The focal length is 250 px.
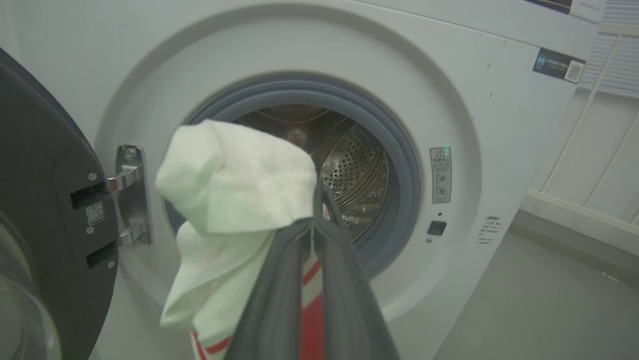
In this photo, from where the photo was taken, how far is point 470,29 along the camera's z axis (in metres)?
0.245

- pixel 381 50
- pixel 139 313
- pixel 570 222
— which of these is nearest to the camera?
pixel 381 50

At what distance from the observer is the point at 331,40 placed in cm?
25.5

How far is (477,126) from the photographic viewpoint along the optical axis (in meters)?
0.283

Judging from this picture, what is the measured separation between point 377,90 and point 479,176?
17.4 cm

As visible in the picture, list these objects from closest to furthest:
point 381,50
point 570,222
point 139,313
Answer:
point 381,50
point 139,313
point 570,222

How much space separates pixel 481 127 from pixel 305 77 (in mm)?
212

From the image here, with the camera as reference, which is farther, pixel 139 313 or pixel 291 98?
pixel 139 313

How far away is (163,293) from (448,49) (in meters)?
0.503

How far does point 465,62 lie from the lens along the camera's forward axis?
25.6 cm

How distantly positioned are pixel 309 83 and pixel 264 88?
0.166 feet

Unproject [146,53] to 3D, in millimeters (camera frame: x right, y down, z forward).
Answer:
(-173, -121, 241)

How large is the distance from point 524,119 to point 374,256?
0.266 meters

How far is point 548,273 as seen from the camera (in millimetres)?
1065

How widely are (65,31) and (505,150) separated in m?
0.497

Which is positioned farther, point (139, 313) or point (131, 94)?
point (139, 313)

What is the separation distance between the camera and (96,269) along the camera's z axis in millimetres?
267

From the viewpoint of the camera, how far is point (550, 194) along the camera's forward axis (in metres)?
1.446

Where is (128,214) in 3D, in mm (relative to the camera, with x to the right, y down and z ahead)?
(-251, 54, 320)

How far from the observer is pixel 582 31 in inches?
9.82

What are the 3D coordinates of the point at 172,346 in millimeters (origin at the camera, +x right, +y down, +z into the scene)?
(-248, 296, 409)

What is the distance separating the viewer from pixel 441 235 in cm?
36.7
